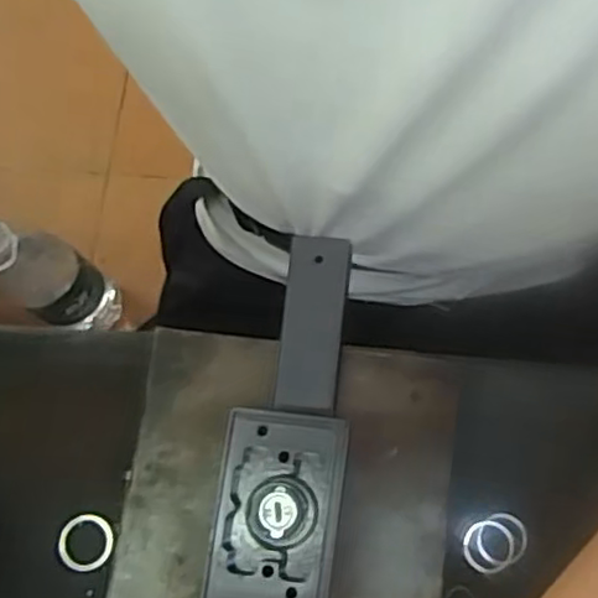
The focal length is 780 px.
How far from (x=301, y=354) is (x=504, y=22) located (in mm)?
167

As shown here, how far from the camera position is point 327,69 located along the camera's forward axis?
0.330 meters

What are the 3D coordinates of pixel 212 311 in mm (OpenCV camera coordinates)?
(-62, 9, 591)

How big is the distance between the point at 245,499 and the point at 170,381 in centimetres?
8.8

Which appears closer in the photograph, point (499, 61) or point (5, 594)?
point (499, 61)

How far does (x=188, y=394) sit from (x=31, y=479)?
0.100 meters

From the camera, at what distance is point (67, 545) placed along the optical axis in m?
0.387

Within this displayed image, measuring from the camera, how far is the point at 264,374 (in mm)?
376

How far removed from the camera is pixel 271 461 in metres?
0.312

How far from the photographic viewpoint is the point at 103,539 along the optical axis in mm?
387

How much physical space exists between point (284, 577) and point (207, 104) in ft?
0.710

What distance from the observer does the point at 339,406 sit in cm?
35.6

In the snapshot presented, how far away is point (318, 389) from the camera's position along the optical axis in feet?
1.170

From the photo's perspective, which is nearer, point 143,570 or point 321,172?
point 143,570

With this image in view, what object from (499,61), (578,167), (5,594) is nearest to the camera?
(499,61)

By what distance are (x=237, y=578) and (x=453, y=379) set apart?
131mm

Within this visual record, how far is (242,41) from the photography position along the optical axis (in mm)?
320

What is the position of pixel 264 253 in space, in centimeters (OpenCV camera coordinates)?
(-2.2, -3.2, 55.4)

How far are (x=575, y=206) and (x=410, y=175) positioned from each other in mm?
84

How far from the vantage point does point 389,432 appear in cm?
35.6

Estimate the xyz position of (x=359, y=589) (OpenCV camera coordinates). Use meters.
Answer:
(0.028, 0.127, 0.340)

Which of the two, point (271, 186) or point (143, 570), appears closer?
point (143, 570)

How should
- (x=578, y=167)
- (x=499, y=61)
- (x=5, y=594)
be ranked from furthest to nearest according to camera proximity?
(x=5, y=594), (x=578, y=167), (x=499, y=61)
